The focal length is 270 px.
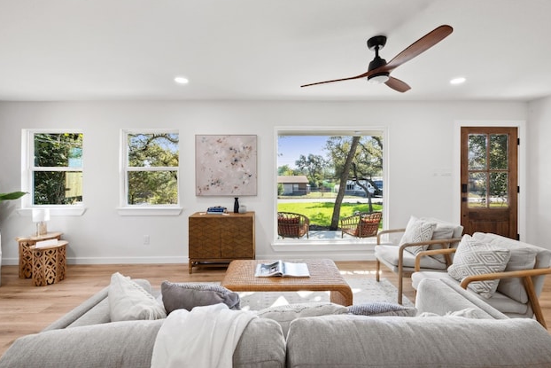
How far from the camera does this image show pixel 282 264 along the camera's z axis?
2.53 metres

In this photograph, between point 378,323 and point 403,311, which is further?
point 403,311

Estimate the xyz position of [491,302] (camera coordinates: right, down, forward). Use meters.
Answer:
(1.54, 0.85, 1.92)

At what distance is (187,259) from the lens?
13.3ft

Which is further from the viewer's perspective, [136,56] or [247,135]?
[247,135]

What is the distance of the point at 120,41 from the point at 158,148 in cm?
208

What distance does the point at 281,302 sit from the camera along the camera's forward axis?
278 centimetres

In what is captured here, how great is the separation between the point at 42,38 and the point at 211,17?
4.83 ft

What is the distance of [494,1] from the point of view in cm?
175

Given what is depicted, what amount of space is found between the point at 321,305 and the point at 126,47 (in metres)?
2.58

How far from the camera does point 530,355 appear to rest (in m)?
0.77

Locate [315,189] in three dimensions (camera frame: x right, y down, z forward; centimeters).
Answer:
(64, 8, 427)

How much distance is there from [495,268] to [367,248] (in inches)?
86.1

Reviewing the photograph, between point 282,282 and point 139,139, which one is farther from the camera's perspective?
point 139,139

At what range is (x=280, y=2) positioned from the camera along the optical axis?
177 cm

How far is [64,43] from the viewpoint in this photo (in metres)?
2.31

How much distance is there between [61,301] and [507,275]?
403 cm

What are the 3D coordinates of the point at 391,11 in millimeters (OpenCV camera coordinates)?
(791, -1181, 1839)

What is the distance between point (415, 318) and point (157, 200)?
398 cm

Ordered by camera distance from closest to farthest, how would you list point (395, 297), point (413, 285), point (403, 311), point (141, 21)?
point (403, 311)
point (141, 21)
point (413, 285)
point (395, 297)

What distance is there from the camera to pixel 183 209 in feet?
13.3

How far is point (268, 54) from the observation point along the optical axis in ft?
8.26

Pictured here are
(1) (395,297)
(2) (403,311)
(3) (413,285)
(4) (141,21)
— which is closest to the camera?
(2) (403,311)
